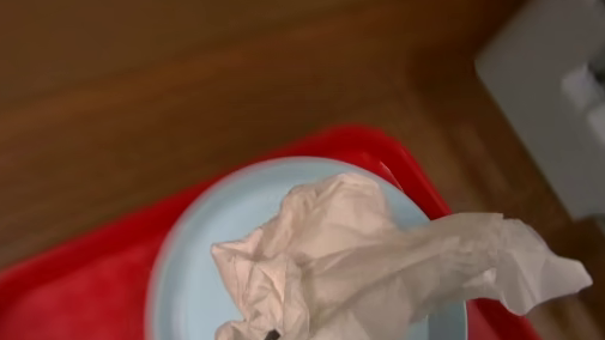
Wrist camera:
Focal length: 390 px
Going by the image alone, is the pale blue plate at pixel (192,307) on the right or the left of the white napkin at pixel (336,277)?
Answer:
left
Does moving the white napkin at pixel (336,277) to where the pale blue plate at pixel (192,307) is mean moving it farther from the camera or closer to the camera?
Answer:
farther
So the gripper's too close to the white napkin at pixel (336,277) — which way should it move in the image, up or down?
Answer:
down
